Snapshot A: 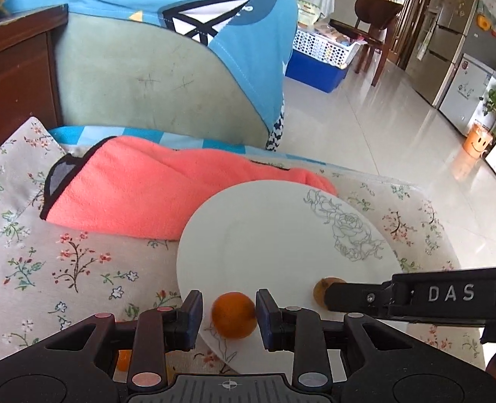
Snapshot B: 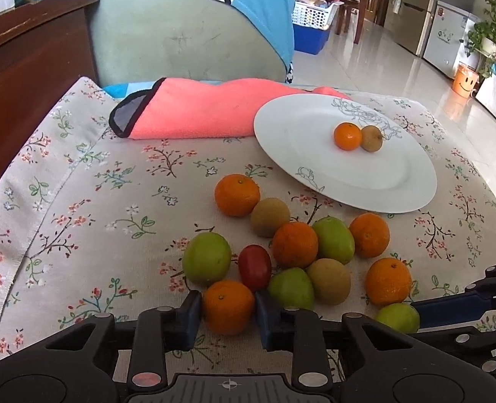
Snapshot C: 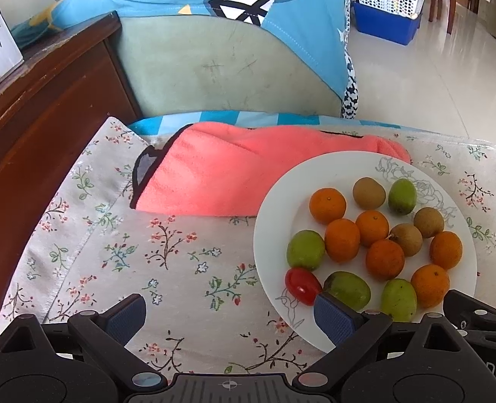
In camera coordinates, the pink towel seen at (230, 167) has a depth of 27.5 cm.
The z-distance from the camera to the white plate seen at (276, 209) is 24.9 cm.
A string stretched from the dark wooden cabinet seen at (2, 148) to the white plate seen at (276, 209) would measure 28.2 cm.
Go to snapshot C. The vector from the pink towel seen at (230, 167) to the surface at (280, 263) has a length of 10.8 cm.
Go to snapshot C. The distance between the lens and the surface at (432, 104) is 91.6 cm.
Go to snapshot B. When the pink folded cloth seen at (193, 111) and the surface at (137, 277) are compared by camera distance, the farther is the pink folded cloth seen at (193, 111).
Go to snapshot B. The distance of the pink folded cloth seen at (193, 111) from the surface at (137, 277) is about 18.2 cm.
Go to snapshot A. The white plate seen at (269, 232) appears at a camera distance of 25.6 cm.
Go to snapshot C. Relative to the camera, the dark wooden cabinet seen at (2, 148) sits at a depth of 20.4 cm.
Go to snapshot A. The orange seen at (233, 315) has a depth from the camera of 13.6 cm.
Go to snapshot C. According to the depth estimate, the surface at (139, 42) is 34.2 cm from the camera.
